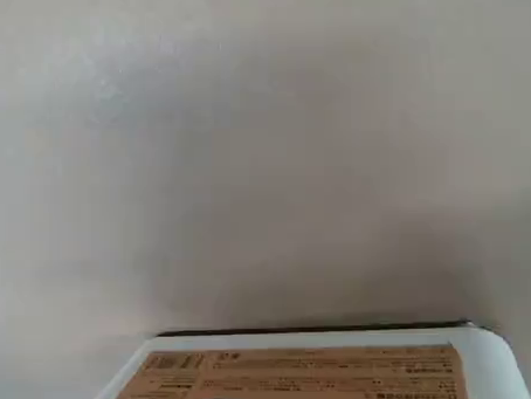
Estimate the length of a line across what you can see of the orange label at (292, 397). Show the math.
Actual size ≈ 15.1 cm
Edges: (117, 397), (466, 397)
Apparent size = 466 − 117 = 349 px
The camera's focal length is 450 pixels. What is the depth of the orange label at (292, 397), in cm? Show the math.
Distance from the camera = focal length × actual size / apparent size = 450 × 15.1 / 349 = 19.5 cm
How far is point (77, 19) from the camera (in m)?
0.20
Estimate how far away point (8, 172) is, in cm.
24.8
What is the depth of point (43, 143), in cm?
23.2
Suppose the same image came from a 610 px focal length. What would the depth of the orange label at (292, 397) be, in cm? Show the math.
Distance from the camera = focal length × actual size / apparent size = 610 × 15.1 / 349 = 26.4 cm
